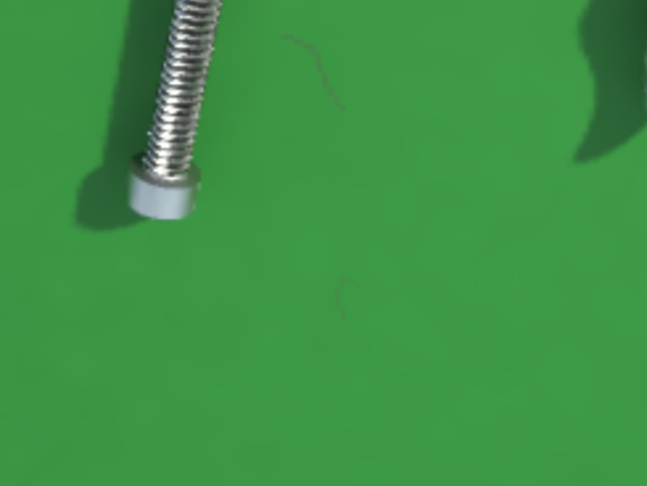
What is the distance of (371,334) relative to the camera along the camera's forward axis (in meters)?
0.224

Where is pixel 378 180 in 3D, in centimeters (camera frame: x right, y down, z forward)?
(0.7, -0.8, 21.1)

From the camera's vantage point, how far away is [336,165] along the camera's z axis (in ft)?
0.688

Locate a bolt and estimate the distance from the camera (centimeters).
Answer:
[186,62], 19.4 centimeters

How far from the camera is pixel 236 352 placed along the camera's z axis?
22.6 centimetres

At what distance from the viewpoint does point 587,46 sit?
0.657 feet

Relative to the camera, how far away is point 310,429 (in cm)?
23.3

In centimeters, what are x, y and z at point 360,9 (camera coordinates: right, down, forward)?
(0.5, -2.9, 19.8)

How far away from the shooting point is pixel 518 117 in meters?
0.206

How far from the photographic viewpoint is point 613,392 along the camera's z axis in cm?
22.9

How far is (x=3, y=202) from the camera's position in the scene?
213mm
